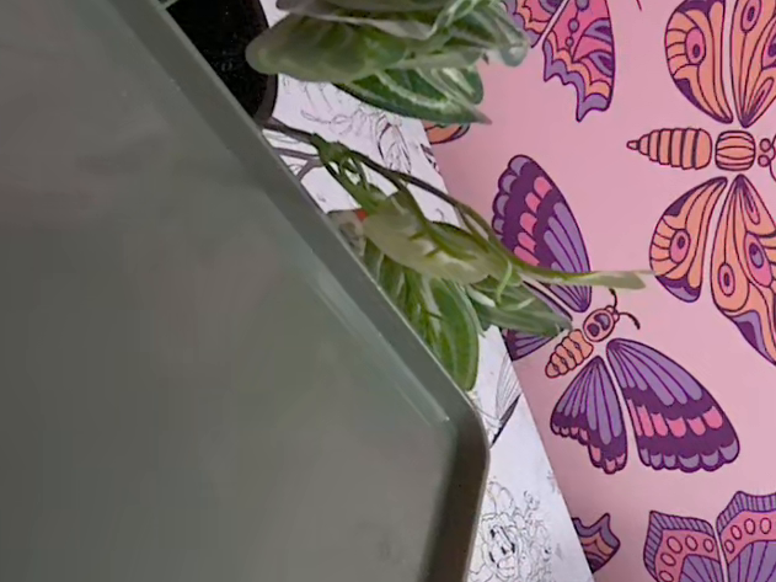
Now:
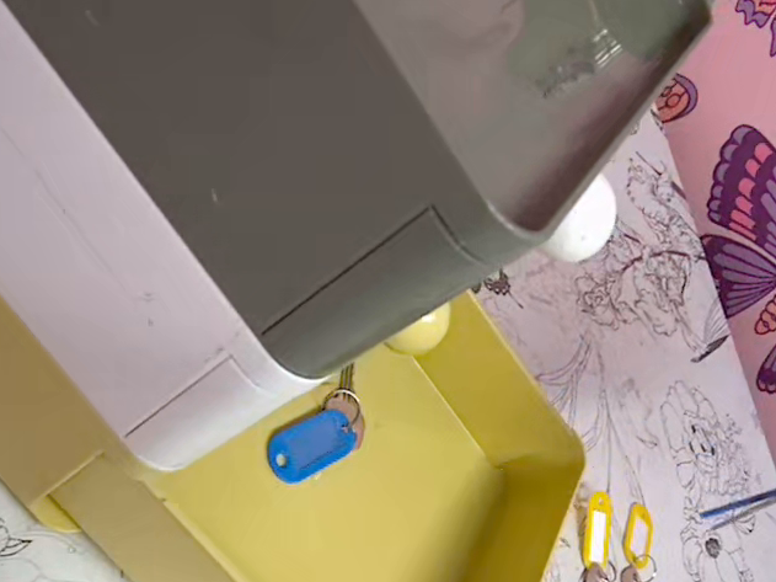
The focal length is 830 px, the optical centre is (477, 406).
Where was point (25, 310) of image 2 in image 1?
out of view
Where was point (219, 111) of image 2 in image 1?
out of view
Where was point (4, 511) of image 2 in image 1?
out of view
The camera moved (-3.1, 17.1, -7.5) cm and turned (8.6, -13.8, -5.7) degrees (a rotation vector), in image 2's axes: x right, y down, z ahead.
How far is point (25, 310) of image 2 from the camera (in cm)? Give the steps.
In image 1: out of view, so can't triangulate
Depth ≈ 22.3 cm
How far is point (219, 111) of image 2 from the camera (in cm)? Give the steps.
In image 1: out of view, so can't triangulate
Depth ≈ 16.3 cm
